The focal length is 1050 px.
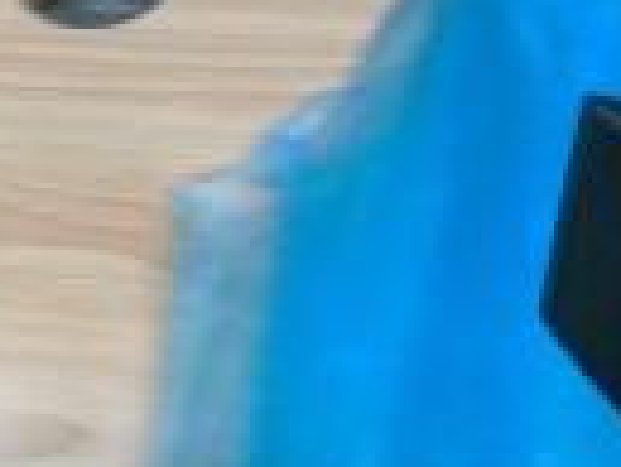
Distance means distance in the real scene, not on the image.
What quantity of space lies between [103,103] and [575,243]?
20.8cm

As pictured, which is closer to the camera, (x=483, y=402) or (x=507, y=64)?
(x=483, y=402)

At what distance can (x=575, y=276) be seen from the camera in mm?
108

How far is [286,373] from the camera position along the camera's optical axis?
23.6 centimetres

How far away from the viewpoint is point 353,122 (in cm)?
28.4

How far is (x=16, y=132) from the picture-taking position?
0.28 metres

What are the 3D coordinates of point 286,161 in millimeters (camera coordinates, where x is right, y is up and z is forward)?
(-7, 19, 280)

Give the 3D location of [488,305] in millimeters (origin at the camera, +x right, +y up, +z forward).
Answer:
(37, -15, 251)

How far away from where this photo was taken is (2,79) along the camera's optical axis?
0.30 m

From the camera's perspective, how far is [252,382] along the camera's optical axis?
0.23 metres

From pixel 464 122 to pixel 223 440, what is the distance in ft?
0.35

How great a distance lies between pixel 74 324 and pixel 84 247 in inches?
0.93

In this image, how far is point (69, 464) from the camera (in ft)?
0.73

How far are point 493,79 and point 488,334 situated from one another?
78mm

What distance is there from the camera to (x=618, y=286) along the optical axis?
102mm

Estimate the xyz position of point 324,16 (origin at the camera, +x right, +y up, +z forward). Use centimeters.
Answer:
(0.4, 6.7, 32.8)

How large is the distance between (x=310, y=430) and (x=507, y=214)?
0.08 m

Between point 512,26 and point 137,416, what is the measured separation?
15.4 cm

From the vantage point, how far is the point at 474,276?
25.5 cm
